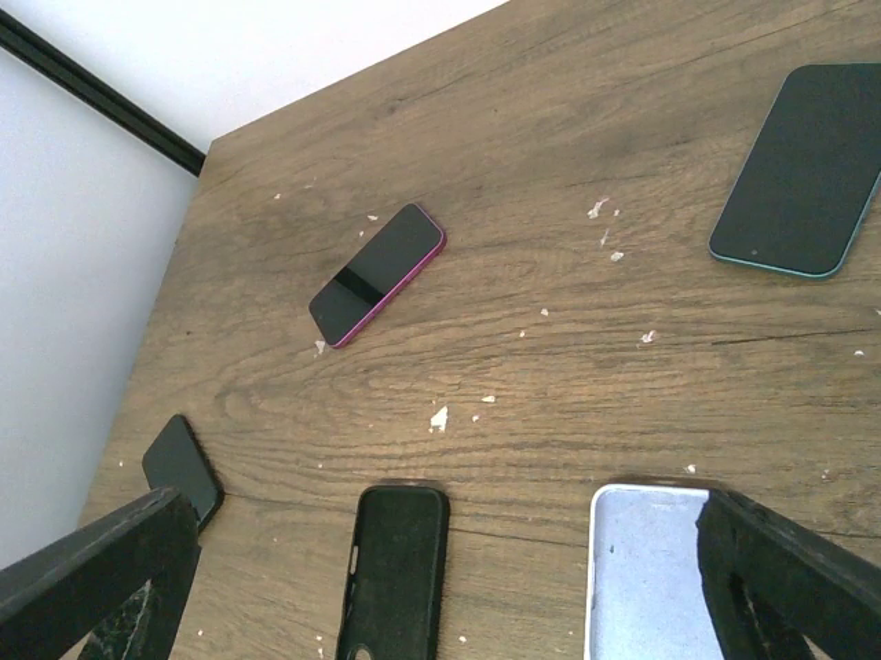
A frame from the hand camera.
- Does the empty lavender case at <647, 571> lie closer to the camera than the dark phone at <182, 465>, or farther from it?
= closer
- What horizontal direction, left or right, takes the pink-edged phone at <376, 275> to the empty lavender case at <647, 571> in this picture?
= right
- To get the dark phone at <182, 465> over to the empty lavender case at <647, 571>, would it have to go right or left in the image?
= right
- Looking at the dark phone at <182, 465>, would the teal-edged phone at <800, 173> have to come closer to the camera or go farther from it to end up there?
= farther
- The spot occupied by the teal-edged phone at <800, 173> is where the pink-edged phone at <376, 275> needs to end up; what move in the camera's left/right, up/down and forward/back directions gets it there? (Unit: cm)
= right: 27.7; up: 4.5; back: 17.3
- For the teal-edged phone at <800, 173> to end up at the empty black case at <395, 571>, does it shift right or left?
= left
